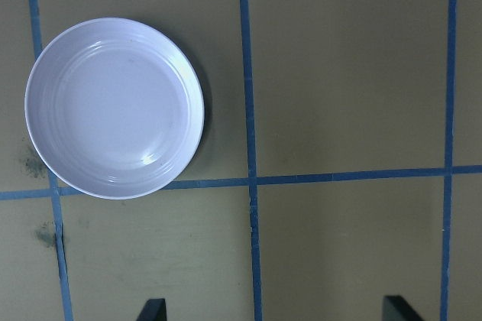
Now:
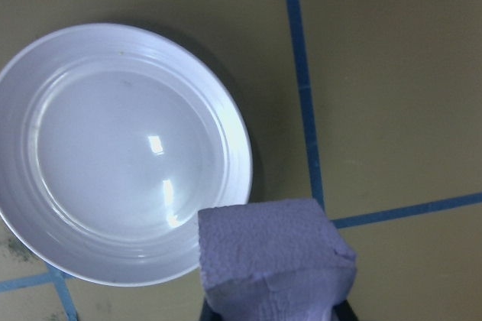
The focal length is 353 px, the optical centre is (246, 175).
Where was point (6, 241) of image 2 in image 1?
[25, 160]
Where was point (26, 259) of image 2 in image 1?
[36, 176]
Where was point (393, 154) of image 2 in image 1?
[306, 134]
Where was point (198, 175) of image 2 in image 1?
[168, 129]
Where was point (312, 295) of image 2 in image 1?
moved
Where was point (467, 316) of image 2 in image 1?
[363, 274]
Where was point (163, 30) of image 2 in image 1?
[159, 30]
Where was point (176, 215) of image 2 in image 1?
[148, 156]
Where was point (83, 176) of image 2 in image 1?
[90, 118]
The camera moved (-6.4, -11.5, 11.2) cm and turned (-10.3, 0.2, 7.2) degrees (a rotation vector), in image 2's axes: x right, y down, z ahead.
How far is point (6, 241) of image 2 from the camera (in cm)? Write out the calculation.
Same point in image 1: (25, 160)
Lens distortion: small
With the camera's turn undone = (25, 160) rotated by (10.3, -0.2, -7.2) degrees = (15, 124)
Parallax in y = 124 - 241 = -117 px
Pixels from centre = 124 - 175 = -51 px
Depth = (focal length · move down - pixels from centre · move ahead) / parallax = (353 · (-11.5) - (-51) · 11.2) / (-117) = (-4059.5 - (-571.2)) / (-117) = -3488.3 / (-117) = 29.8 cm
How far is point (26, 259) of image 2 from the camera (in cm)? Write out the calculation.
Same point in image 1: (36, 176)
Lens distortion: small
With the camera's turn undone = (36, 176) rotated by (10.3, -0.2, -7.2) degrees = (30, 139)
Parallax in y = 139 - 259 = -120 px
Pixels from centre = 139 - 175 = -36 px
Depth = (focal length · move down - pixels from centre · move ahead) / parallax = (353 · (-11.5) - (-36) · 11.2) / (-120) = (-4059.5 - (-403.2)) / (-120) = -3656.3 / (-120) = 30.5 cm
